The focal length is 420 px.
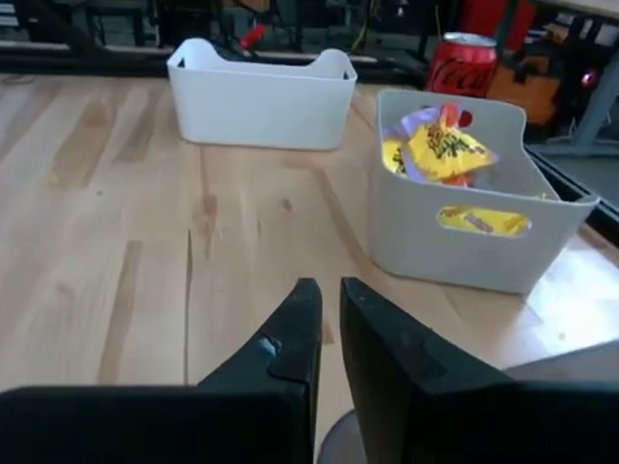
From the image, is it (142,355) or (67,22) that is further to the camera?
(67,22)

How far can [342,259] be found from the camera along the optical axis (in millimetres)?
316

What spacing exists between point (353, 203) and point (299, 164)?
3.37 inches

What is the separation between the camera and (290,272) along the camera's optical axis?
0.977 ft

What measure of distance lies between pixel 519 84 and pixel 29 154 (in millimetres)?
3081

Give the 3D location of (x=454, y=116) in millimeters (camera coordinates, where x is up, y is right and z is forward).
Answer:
(103, 129, 377)

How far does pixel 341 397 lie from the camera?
221 mm

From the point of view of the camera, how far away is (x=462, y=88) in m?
0.440

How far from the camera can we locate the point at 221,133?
44.3cm

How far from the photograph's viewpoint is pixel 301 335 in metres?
0.074

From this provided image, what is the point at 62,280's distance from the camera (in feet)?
0.880

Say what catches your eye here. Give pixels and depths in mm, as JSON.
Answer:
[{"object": "white bin", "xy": [468, 251], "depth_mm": 282}]

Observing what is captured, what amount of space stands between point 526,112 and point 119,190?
3.104 meters

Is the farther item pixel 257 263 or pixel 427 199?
pixel 257 263

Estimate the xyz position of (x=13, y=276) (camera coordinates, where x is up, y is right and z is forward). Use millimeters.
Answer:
(-29, -192, 266)

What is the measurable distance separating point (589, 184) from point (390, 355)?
2.874 m

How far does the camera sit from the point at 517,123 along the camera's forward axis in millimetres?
394

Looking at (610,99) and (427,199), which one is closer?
(427,199)
